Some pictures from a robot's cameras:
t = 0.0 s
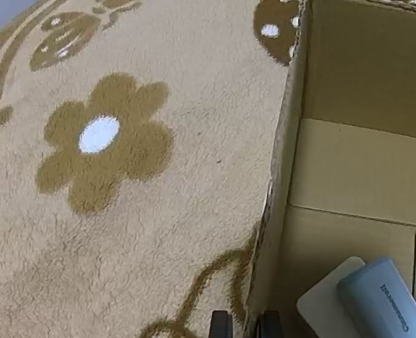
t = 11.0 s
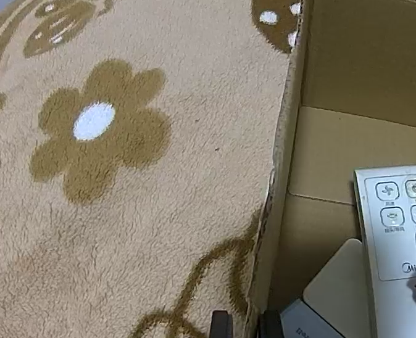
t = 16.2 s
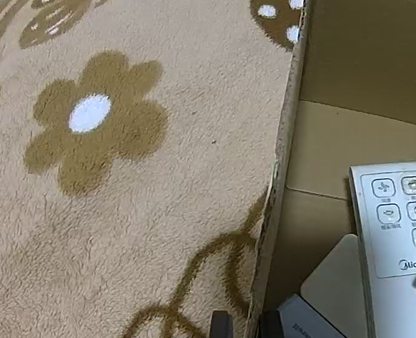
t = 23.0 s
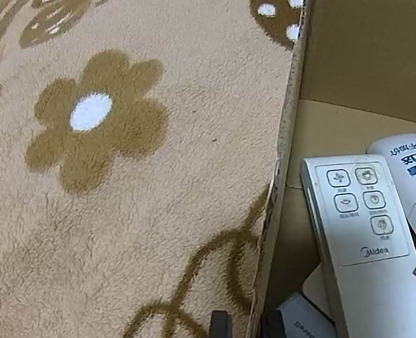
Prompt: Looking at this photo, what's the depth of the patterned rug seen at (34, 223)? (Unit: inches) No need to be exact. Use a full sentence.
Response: Relative to the camera, the patterned rug seen at (34, 223) sits at a depth of 9 inches.

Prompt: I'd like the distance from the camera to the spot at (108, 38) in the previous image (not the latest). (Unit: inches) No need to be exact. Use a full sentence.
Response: The spot at (108, 38) in the previous image (not the latest) has a depth from the camera of 12 inches.

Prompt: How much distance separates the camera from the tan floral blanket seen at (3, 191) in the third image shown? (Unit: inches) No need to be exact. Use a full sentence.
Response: The distance between the lens and the tan floral blanket seen at (3, 191) in the third image shown is 10 inches.

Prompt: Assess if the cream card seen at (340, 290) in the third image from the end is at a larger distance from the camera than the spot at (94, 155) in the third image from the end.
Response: No.

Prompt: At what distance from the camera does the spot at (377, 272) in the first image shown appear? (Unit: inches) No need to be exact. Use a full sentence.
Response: The distance from the camera to the spot at (377, 272) in the first image shown is 6 inches.

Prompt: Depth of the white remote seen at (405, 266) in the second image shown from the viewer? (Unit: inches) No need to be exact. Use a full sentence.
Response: Along the camera's viewing axis, the white remote seen at (405, 266) in the second image shown is 6 inches out.

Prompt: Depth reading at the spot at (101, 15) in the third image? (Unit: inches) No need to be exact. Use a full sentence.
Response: From the lens, the spot at (101, 15) in the third image is about 13 inches away.

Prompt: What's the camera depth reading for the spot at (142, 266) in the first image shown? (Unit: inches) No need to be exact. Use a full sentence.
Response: The distance from the camera to the spot at (142, 266) in the first image shown is 9 inches.

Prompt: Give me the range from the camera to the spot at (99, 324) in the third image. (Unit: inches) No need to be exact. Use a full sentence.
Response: The spot at (99, 324) in the third image is at a depth of 8 inches.

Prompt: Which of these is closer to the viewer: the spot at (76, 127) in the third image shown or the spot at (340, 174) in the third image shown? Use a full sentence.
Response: Weighing the spot at (76, 127) in the third image shown against the spot at (340, 174) in the third image shown for camera distance, the nearer is the spot at (340, 174) in the third image shown.

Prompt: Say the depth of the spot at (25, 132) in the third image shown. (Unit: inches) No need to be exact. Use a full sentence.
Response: Judging by eye, the spot at (25, 132) in the third image shown is 11 inches from the camera.

